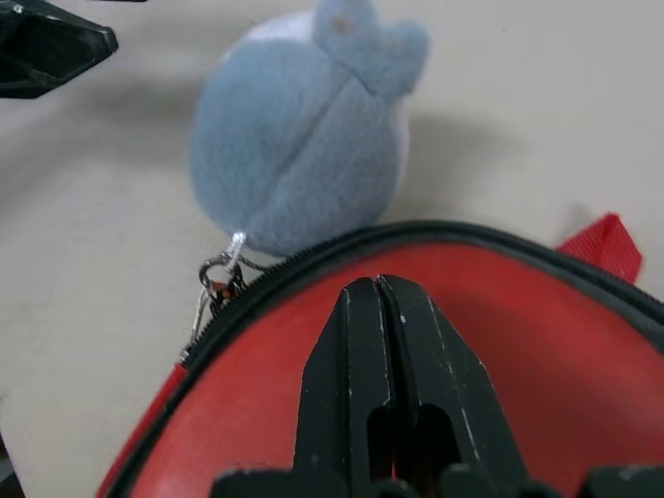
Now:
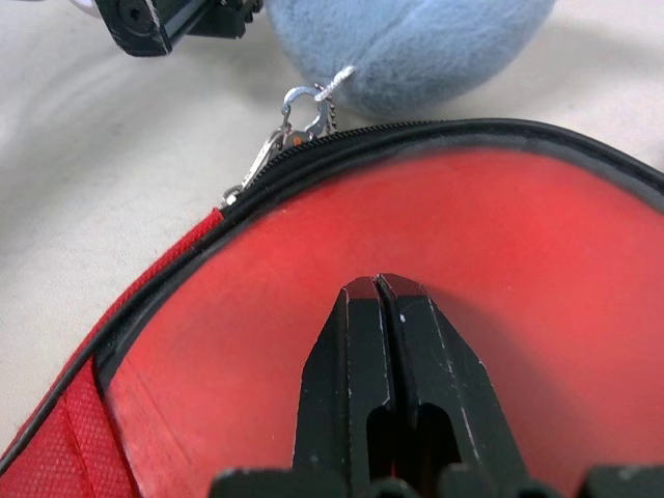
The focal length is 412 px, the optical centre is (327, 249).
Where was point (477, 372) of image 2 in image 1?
on the gripper
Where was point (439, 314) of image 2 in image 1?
on the gripper
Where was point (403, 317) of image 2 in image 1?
on the gripper
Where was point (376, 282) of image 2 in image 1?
on the gripper
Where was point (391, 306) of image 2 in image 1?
on the gripper
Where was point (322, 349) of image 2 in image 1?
on the gripper
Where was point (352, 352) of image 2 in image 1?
on the gripper
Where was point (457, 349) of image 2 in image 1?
on the gripper
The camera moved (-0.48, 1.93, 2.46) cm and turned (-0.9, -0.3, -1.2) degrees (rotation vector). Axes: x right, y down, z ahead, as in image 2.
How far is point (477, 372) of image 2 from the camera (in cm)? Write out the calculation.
Match in image 1: it moves with the camera, so can't triangulate
Estimated depth ≈ 6.5 cm
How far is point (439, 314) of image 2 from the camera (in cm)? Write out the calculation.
Match in image 1: it moves with the camera, so can't triangulate
Estimated depth ≈ 7.7 cm
